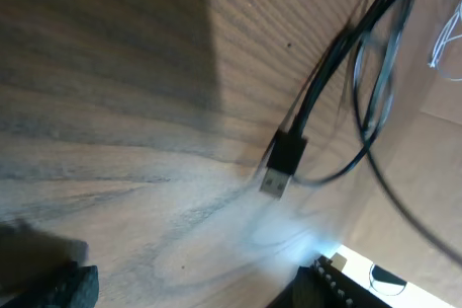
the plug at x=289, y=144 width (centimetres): 1.6
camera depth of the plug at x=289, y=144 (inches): 6.8
